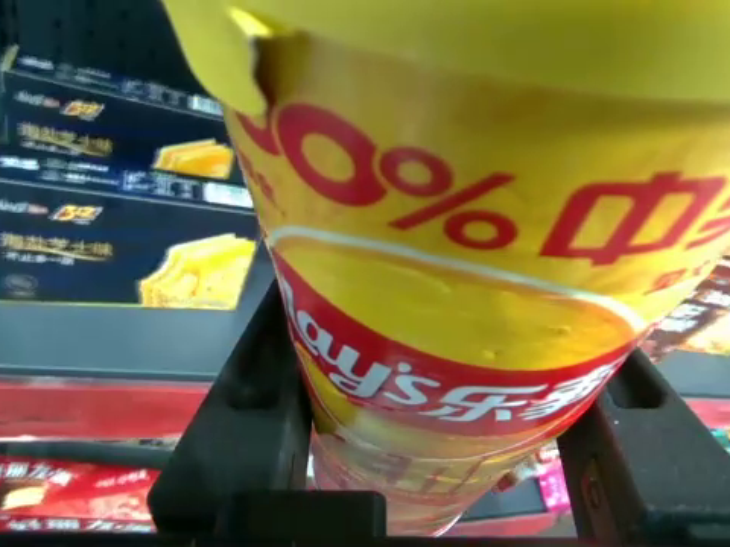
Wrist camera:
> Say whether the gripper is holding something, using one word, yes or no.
Yes
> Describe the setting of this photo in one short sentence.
Packaged snacks are displayed on store-style shelves with red edges.
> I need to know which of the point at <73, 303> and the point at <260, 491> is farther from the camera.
point at <73, 303>
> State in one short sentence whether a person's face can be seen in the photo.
No, there is no person's face in view.
